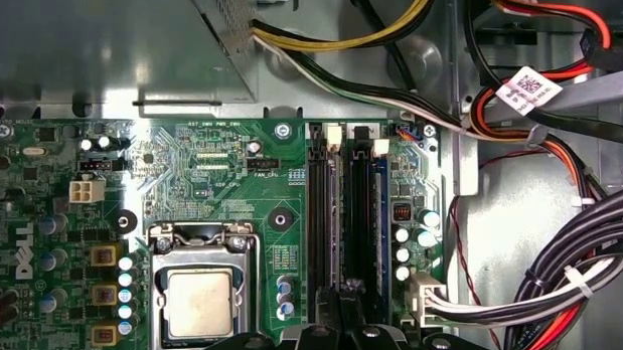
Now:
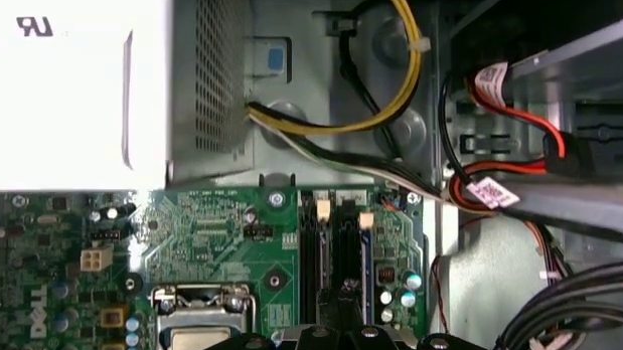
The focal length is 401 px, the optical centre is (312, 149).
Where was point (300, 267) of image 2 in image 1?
[308, 205]
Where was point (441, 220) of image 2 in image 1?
[459, 159]
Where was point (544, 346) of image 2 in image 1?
[582, 273]
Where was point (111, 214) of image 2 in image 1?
[102, 143]
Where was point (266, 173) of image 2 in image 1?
[271, 106]
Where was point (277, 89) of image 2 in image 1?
[283, 16]
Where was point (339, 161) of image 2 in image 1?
[351, 90]
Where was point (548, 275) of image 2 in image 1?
[581, 201]
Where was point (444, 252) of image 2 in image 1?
[463, 193]
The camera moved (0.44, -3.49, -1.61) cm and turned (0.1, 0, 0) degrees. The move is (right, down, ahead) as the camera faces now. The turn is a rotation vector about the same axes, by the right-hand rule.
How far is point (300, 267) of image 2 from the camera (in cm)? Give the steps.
In image 1: (308, 205)
Lens distortion: small
Without the rotation = (308, 205) rotated by (-0.1, 0, 0) degrees = (308, 206)
Disparity in y = 206 - 267 = -61 px
Pixels from centre = 206 - 149 = 57 px
Depth = (focal length * move down - pixels from centre * move ahead) / disparity = (401 * (-3.49) - 57 * (-1.61)) / (-61) = (-1399.49 - (-91.77)) / (-61) = -1307.72 / (-61) = 21.4 cm
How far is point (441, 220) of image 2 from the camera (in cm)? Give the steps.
In image 1: (459, 159)
Lens distortion: small
Without the rotation = (459, 159) rotated by (-0.1, 0, 0) degrees = (459, 160)
Disparity in y = 160 - 220 = -60 px
Pixels from centre = 160 - 149 = 11 px
Depth = (focal length * move down - pixels from centre * move ahead) / disparity = (401 * (-3.49) - 11 * (-1.61)) / (-60) = (-1399.49 - (-17.71)) / (-60) = -1381.78 / (-60) = 23.0 cm
